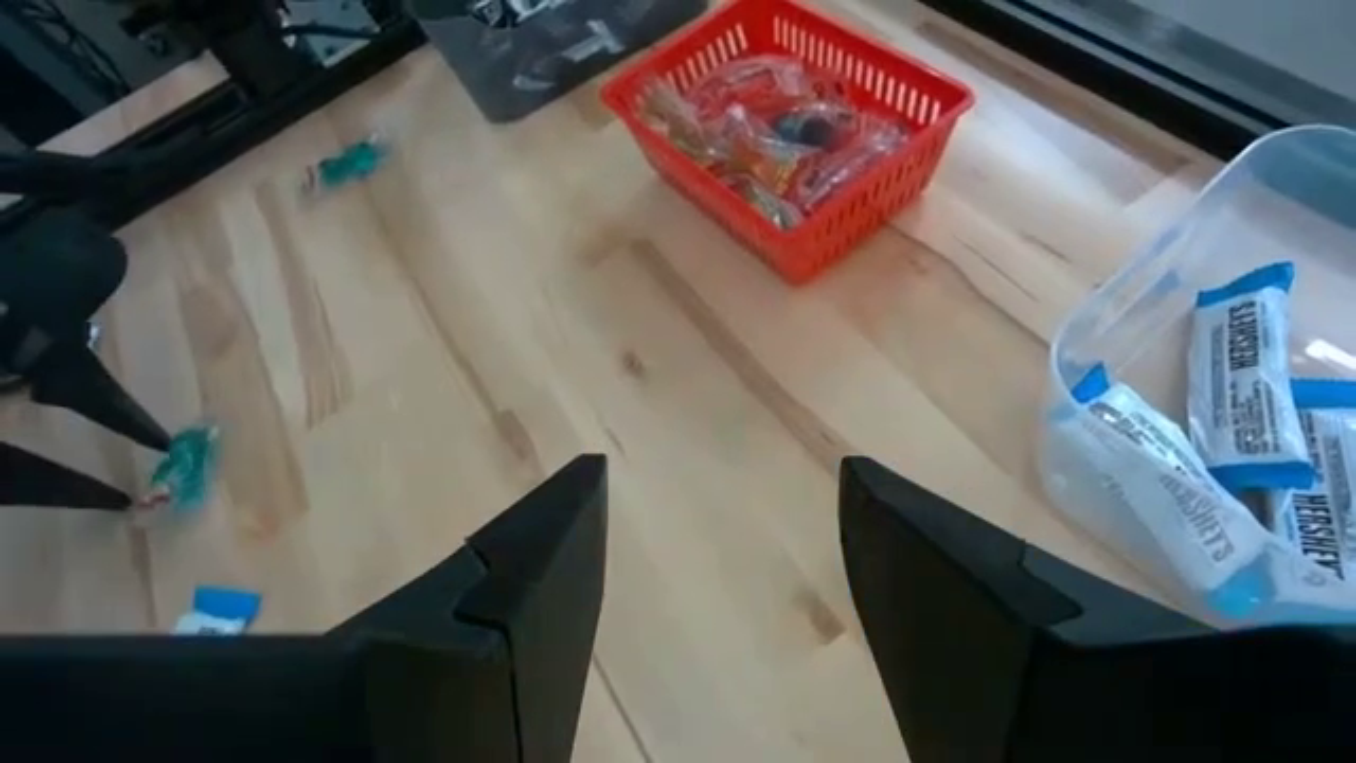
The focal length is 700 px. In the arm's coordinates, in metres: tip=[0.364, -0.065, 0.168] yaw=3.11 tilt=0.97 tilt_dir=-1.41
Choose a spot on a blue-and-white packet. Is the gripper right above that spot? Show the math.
Blue-and-white packet: pixel (1240, 405)
Where the gripper would land: (835, 681)
Gap right in the image ~ 0.152 m
Gap up in the image ~ 0.077 m
Image right, in the arm's axes = (cos(yaw), sin(yaw)) = (cos(3.11), sin(3.11)) = (-1.000, 0.032)
Image up, in the arm's axes = (-sin(yaw), cos(yaw)) = (-0.032, -1.000)
Move = gap right * image right + gap up * image up = 0.152 * (-1.000, 0.032) + 0.077 * (-0.032, -1.000) = (-0.154, -0.072) m
Target = tip + move = (0.364, -0.065) + (-0.154, -0.072) = (0.210, -0.137) m
Distance to move = sqrt((-0.154)**2 + (-0.072)**2) = 0.170 m
Lined up (within 0.02 m)? 0.170 >= 0.02, so no
